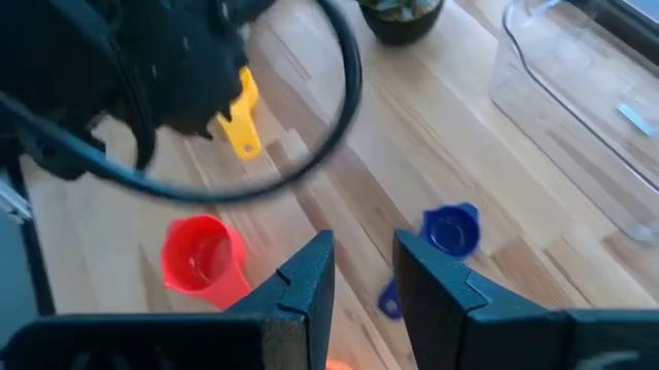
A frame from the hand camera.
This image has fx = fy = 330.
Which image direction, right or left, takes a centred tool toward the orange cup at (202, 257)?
Left
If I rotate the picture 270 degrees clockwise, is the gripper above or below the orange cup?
Above
